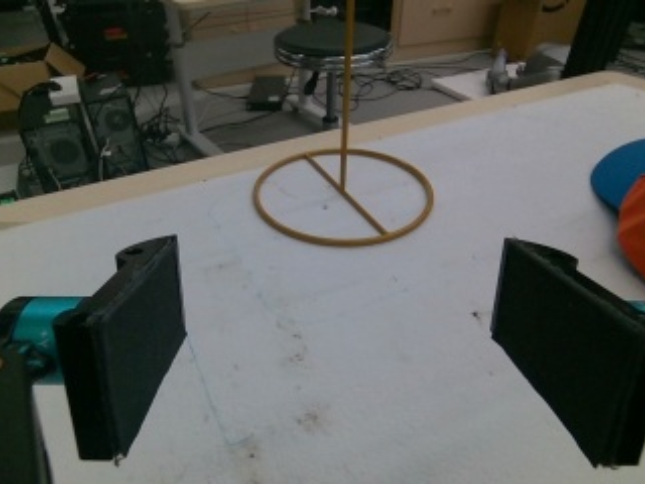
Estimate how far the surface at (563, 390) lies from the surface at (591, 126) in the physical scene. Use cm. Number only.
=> 53.5
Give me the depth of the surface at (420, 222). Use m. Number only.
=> 0.363
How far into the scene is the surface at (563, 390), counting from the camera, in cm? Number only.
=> 8.5
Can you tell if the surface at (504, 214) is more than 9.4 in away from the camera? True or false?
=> True.
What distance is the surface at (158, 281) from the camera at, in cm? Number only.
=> 8.4
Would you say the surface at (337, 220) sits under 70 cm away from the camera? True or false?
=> True.
